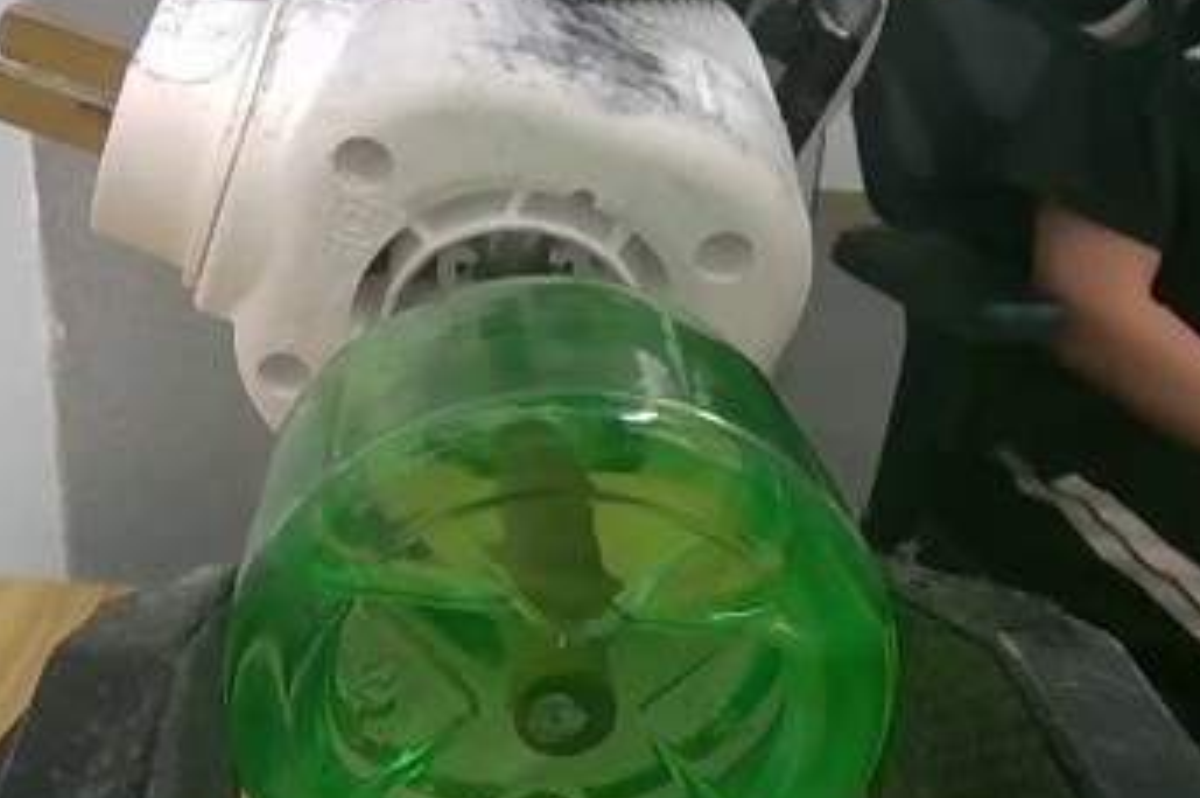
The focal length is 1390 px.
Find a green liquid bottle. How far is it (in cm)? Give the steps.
Location: (561, 649)
Edges: (236, 617), (890, 617)
Size in the image = 890 - 236 = 654 px
Actual size ≈ 4.1 cm
Depth = focal length * actual size / size in the image = 1390 * 4.1 / 654 = 8.7 cm
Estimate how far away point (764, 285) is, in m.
0.123
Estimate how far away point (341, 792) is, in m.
0.093
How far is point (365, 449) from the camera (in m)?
0.086
